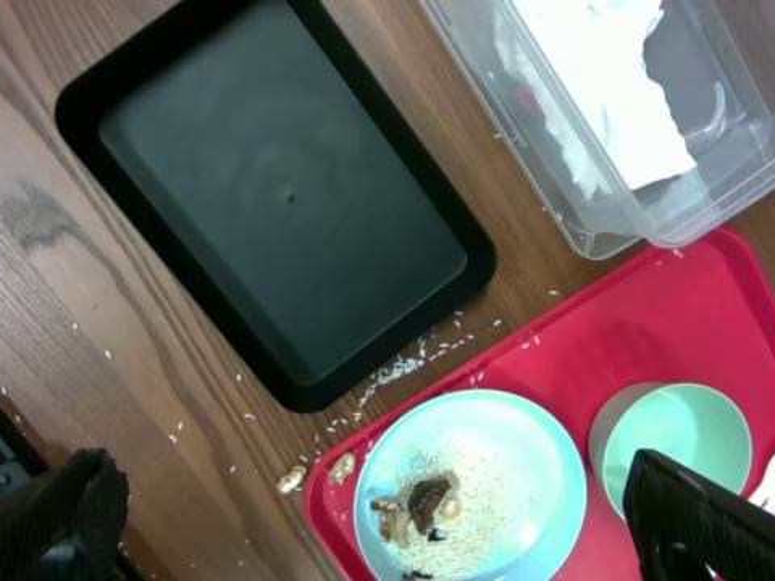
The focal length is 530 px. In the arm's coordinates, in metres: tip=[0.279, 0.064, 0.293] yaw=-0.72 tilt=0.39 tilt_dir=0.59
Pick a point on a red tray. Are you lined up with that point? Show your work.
Red tray: at (677, 320)
Going straight down, the gripper lands at: (331, 302)
Offset right in the image: about 0.287 m
Offset up in the image: about -0.015 m
Image right, in the arm's axes = (cos(yaw), sin(yaw)) = (cos(-0.72), sin(-0.72)) = (0.752, -0.659)
Image up, in the arm's axes = (-sin(yaw), cos(yaw)) = (0.659, 0.752)
Move = offset right * image right + offset up * image up = 0.287 * (0.752, -0.659) + (-0.015) * (0.659, 0.752) = (0.206, -0.200) m
Target = tip + move = (0.279, 0.064) + (0.206, -0.200) = (0.485, -0.136) m
Distance to move = sqrt(0.206^2 + (-0.200)^2) = 0.287 m
Lined up (within 0.02 m)? 0.287 >= 0.02, so no
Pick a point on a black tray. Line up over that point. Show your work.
Black tray: at (239, 136)
Going straight down, the gripper lands at: (331, 302)
Offset right in the image: about -0.068 m
Offset up in the image: about 0.125 m
Image right, in the arm's axes = (cos(yaw), sin(yaw)) = (cos(-0.72), sin(-0.72)) = (0.752, -0.659)
Image up, in the arm's axes = (-sin(yaw), cos(yaw)) = (0.659, 0.752)
Move = offset right * image right + offset up * image up = -0.068 * (0.752, -0.659) + 0.125 * (0.659, 0.752) = (0.031, 0.139) m
Target = tip + move = (0.279, 0.064) + (0.031, 0.139) = (0.310, 0.203) m
Distance to move = sqrt(0.031^2 + 0.139^2) = 0.142 m
Lined up to begin with (within 0.02 m)? 0.142 >= 0.02, so no
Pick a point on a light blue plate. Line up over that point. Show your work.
Light blue plate: at (512, 426)
Going straight down, the gripper lands at: (331, 302)
Offset right in the image: about 0.145 m
Offset up in the image: about -0.100 m
Image right, in the arm's axes = (cos(yaw), sin(yaw)) = (cos(-0.72), sin(-0.72)) = (0.752, -0.659)
Image up, in the arm's axes = (-sin(yaw), cos(yaw)) = (0.659, 0.752)
Move = offset right * image right + offset up * image up = 0.145 * (0.752, -0.659) + (-0.100) * (0.659, 0.752) = (0.043, -0.171) m
Target = tip + move = (0.279, 0.064) + (0.043, -0.171) = (0.322, -0.107) m
Distance to move = sqrt(0.043^2 + (-0.171)^2) = 0.176 m
Lined up to begin with (within 0.02 m)? 0.176 >= 0.02, so no
